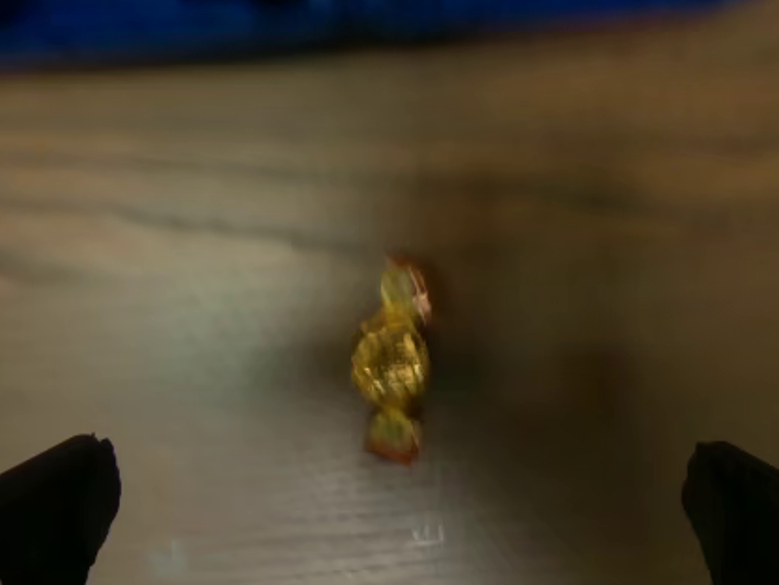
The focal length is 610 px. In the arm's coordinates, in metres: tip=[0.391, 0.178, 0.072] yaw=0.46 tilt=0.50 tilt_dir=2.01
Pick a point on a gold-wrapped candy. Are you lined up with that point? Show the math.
Gold-wrapped candy: pixel (393, 367)
Where the gripper would land: (408, 371)
Gap right in the picture ≈ -0.004 m
Gap up in the picture ≈ 0.001 m
Picture right, in the arm's axes = (cos(yaw), sin(yaw)) = (cos(0.46), sin(0.46)) = (0.896, 0.444)
Picture up, in the arm's axes = (-sin(yaw), cos(yaw)) = (-0.444, 0.896)
Move = gap right · picture right + gap up · picture up = -0.004 · (0.896, 0.444) + 0.001 · (-0.444, 0.896) = (-0.004, -0.001) m
New position = tip + move = (0.391, 0.178) + (-0.004, -0.001) = (0.387, 0.177) m
Distance to move = √((-0.004)² + (-0.001)²) = 0.004 m
Lined up (within 0.02 m)? 0.004 < 0.02, so yes
